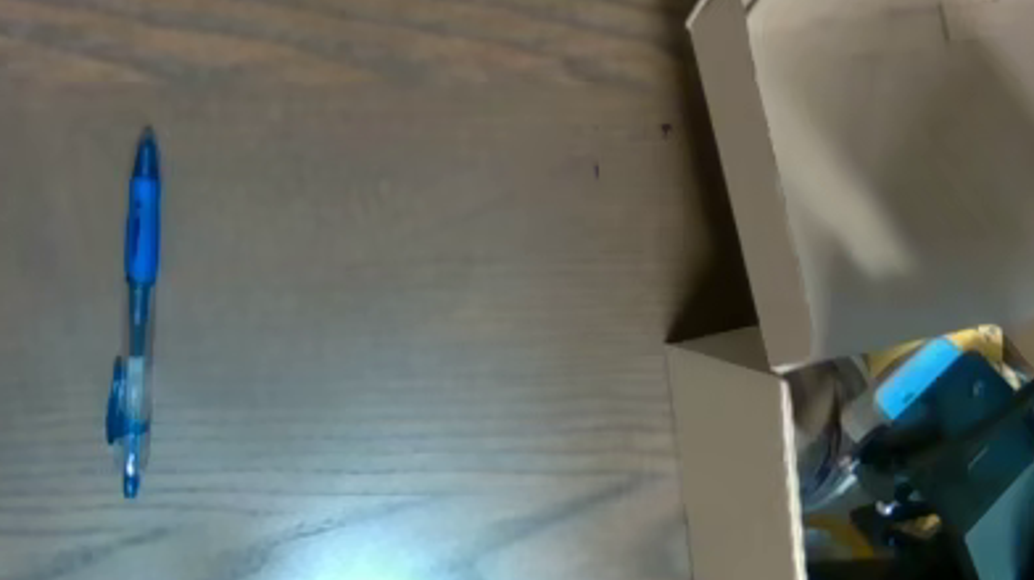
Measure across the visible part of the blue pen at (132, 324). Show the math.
Physical size ~ 14.7 cm
Opposite edges: (124, 496), (143, 133)
Apparent size = sqrt((143 - 124)**2 + (496 - 133)**2) = 363 px
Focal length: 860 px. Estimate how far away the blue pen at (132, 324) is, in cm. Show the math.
Distance from the camera = focal length * physical size / apparent size = 860 * 14.7 / 363 = 34.8 cm
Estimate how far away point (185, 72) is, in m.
0.334
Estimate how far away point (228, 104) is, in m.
0.340
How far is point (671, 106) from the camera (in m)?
0.389
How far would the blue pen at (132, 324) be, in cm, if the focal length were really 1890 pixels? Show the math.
Distance from the camera = focal length * physical size / apparent size = 1890 * 14.7 / 363 = 76.5 cm
